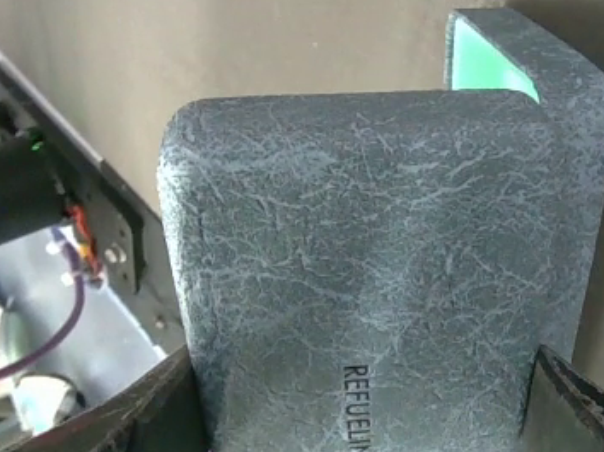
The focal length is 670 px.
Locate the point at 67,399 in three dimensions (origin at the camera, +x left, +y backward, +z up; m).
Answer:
(0.245, -0.728, -0.184)

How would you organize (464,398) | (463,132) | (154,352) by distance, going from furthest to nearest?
(154,352) → (464,398) → (463,132)

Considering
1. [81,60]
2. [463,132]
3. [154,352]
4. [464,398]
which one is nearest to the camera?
[463,132]

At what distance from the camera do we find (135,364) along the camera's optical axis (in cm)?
55.4

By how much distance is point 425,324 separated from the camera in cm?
11.6

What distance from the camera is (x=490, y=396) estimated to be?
0.123 m

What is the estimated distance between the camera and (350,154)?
4.01 inches

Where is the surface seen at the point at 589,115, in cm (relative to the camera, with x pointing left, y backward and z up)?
(-5.1, -11.4, 2.0)

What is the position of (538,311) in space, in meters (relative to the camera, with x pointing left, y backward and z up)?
(-0.042, -0.115, -0.015)

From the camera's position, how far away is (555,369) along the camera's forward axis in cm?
12.0

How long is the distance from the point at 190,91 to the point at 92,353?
15.79 inches

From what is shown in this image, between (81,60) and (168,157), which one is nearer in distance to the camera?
(168,157)

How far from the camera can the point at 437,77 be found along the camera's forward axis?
0.199 meters

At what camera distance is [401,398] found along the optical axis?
12.3 cm

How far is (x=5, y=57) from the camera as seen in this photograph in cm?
50.7

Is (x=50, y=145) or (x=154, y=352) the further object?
(x=154, y=352)

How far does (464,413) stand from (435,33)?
4.50 inches

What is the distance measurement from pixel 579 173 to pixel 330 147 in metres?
0.047

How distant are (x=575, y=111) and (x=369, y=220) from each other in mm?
43

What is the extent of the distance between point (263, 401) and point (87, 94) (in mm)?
333

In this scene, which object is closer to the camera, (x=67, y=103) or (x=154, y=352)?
(x=67, y=103)

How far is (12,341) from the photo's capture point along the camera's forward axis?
812 millimetres
